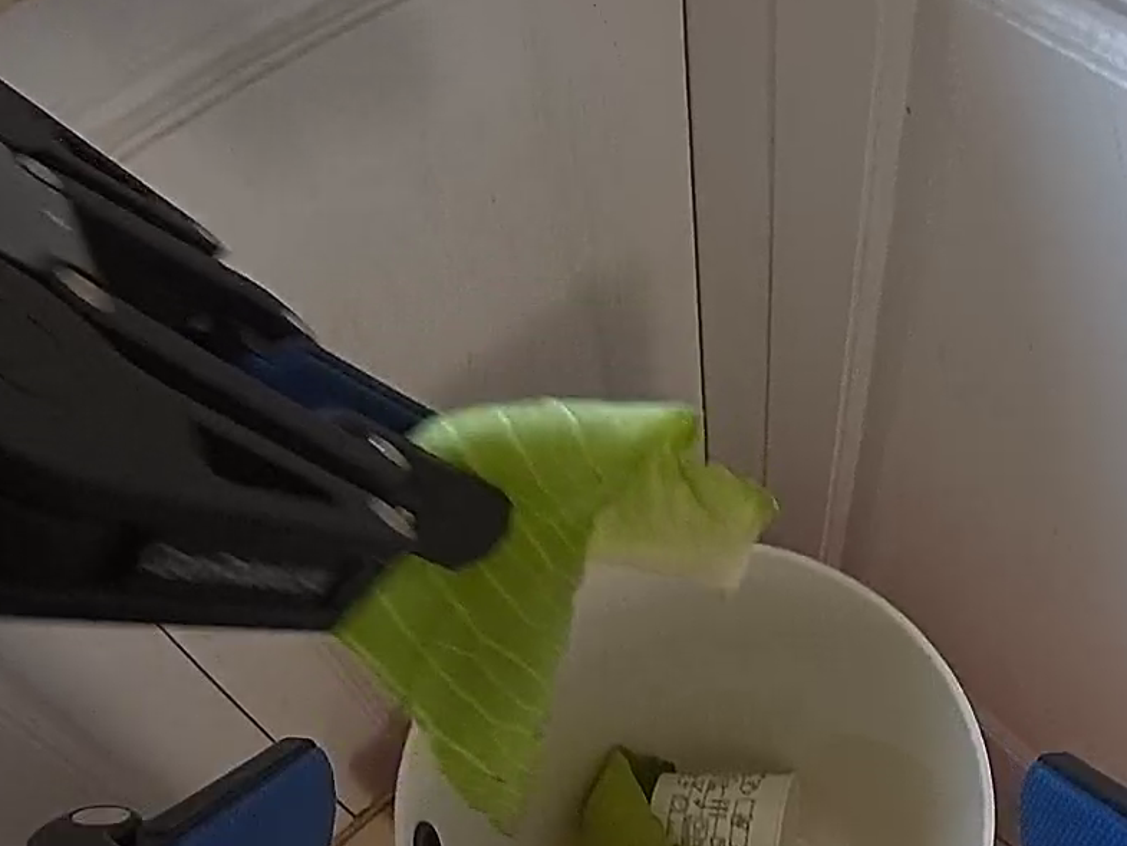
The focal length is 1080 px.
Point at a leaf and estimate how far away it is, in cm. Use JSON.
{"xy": [503, 614], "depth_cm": 21.6}
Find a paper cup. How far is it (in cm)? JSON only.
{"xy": [722, 820], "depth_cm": 59.1}
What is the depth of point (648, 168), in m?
0.560
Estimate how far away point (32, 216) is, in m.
0.125
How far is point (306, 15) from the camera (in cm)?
35.8
